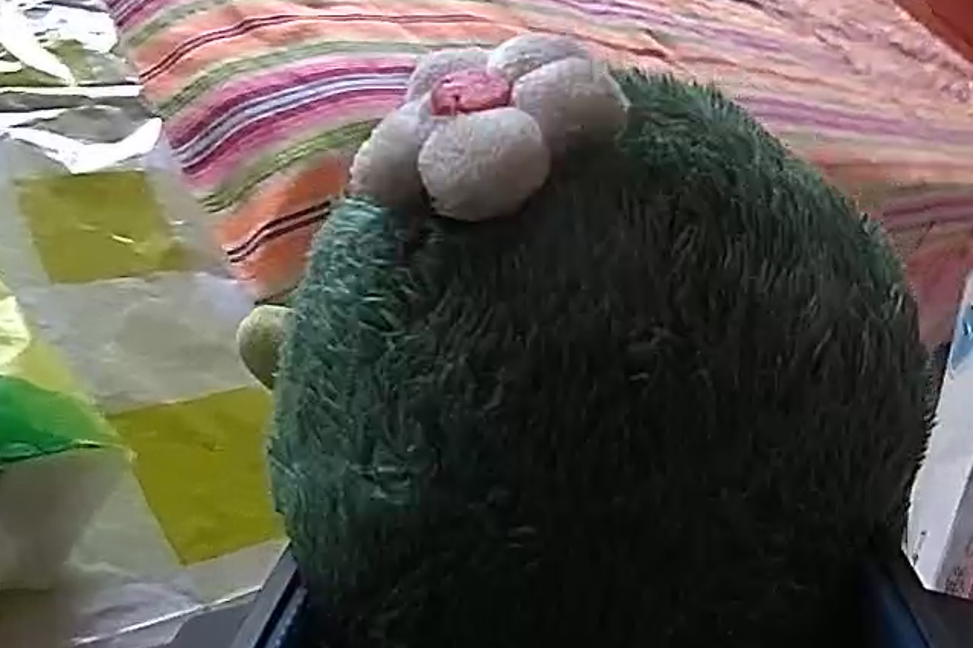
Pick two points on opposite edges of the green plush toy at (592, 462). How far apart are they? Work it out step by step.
True size ~ 7.9 cm
Edge pixels: (273, 389), (903, 534)
Size in pixels = sqrt((903 - 273)**2 + (534 - 389)**2) = 646 px
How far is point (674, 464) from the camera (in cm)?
9.9
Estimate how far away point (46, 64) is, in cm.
35.0
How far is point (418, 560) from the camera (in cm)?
9.7
